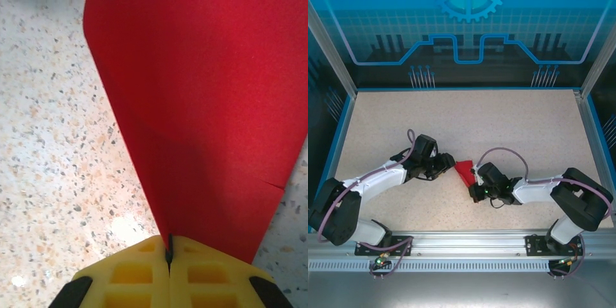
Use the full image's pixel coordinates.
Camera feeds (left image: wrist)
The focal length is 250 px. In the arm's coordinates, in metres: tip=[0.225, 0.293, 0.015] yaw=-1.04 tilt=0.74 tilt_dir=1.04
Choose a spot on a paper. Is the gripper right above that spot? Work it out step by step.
Paper: pixel (217, 110)
Going straight down, the gripper lands at: (176, 247)
Error right in the image ≈ 0.019 m
Error up in the image ≈ 0.052 m
Image right, in the arm's axes = (cos(yaw), sin(yaw)) = (cos(-1.04), sin(-1.04)) = (0.506, -0.862)
Image up, in the arm's axes = (-sin(yaw), cos(yaw)) = (0.862, 0.506)
Move = error right · image right + error up · image up = 0.019 · (0.506, -0.862) + 0.052 · (0.862, 0.506) = (0.054, 0.010) m
Target = tip + move = (0.225, 0.293) + (0.054, 0.010) = (0.279, 0.303) m
Distance to move = √(0.054² + 0.010²) = 0.055 m
Lined up (within 0.02 m)? 0.055 ≥ 0.02, so no
